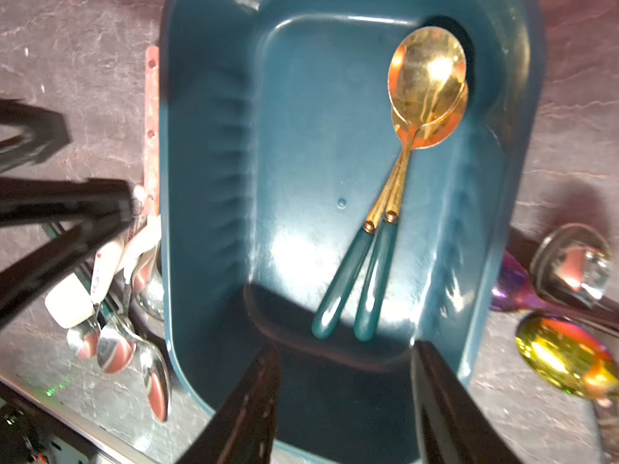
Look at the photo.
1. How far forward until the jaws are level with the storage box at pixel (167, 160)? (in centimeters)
Around 9.2 cm forward.
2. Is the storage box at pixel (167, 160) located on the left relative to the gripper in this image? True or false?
true
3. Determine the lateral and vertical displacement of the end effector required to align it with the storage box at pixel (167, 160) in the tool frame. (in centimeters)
You'd move 10.0 cm left and 2.8 cm up.
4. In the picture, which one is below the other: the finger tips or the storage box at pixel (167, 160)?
The finger tips appear below the storage box at pixel (167, 160) in the picture.
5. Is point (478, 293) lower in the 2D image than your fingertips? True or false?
False.
